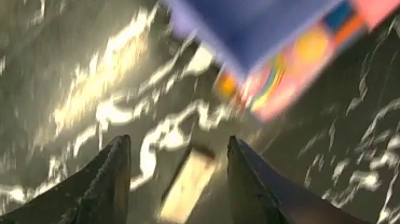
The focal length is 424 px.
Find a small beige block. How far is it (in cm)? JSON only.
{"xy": [189, 184], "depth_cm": 30.7}
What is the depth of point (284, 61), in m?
0.245
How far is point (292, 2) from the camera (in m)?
0.245
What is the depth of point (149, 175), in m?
0.318
